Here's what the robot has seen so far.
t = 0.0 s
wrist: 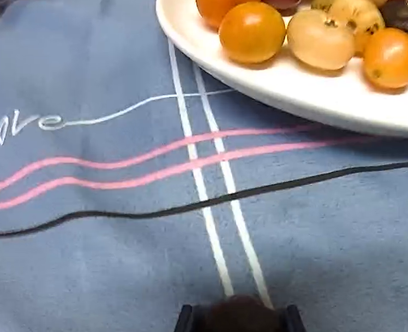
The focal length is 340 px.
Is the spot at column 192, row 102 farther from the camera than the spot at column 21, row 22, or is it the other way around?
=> The spot at column 21, row 22, it's more distant.
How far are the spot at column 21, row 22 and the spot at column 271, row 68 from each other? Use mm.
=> Roughly 279 millimeters in a straight line.
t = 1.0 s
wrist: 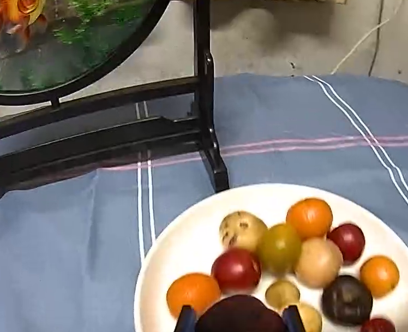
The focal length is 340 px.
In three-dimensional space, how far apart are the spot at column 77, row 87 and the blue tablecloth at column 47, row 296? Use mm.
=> roughly 217 millimeters
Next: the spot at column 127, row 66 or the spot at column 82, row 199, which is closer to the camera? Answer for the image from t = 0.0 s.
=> the spot at column 82, row 199
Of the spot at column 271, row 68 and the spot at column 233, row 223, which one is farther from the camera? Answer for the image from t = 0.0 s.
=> My answer is the spot at column 271, row 68.
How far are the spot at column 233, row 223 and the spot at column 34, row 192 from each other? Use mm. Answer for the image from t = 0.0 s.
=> Best guess: 105 millimeters.
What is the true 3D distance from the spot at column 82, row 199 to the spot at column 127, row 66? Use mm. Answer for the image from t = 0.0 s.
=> About 102 millimeters apart.
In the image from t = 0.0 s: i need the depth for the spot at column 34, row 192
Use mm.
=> 161 millimeters.
